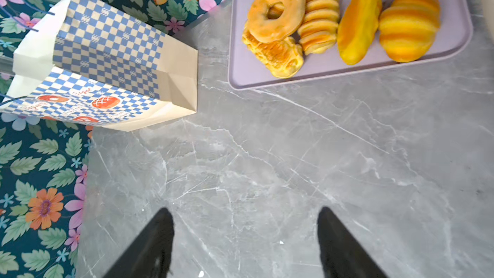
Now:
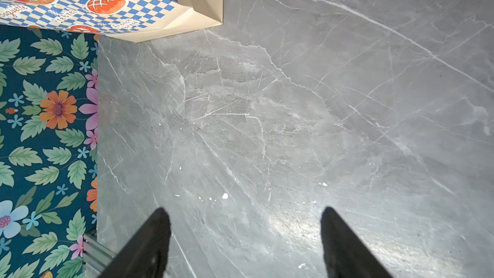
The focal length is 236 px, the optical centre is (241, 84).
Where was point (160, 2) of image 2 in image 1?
[146, 100]
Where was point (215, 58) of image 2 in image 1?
[191, 142]
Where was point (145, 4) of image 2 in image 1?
[135, 101]
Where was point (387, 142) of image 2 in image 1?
[319, 195]
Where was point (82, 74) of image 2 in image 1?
[73, 170]
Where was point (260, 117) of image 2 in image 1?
[228, 189]
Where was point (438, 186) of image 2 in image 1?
[358, 226]
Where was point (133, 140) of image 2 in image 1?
[117, 230]
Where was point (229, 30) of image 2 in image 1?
[201, 118]
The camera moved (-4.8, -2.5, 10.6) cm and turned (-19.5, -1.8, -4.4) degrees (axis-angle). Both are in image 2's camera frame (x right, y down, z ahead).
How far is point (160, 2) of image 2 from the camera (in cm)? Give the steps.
Same point in image 1: (146, 100)
Lens distortion: small
Without the rotation = (146, 100) rotated by (19.5, 1.8, 4.4) degrees = (153, 11)
Disparity in y = 11 − 2 = 9 px, too small to triangulate
Estimated depth ≈ 33.7 cm
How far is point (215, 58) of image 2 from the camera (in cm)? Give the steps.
Same point in image 1: (191, 142)
Lens distortion: small
Without the rotation = (191, 142) rotated by (19.5, 1.8, 4.4) degrees = (199, 57)
Disparity in x = 199 − 215 = -16 px
Pixels from centre = 199 − 241 = -42 px
Depth = (focal length × move right − pixels from centre × move ahead) ÷ disparity = (236 × (-4.8) − (-42) × 10.6) ÷ (-16) = (-1132.8 − (-445.2)) ÷ (-16) = -687.6 ÷ (-16) = 43.0 cm
